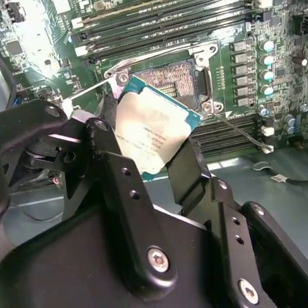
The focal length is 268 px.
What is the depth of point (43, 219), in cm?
28.3
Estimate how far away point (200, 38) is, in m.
0.228
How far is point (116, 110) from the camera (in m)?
0.135
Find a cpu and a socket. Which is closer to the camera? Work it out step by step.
Cpu: pixel (151, 129), depth ≈ 14.4 cm
Socket: pixel (167, 78), depth ≈ 24.4 cm
Depths: 14.4 < 24.4
Closer to the camera: cpu
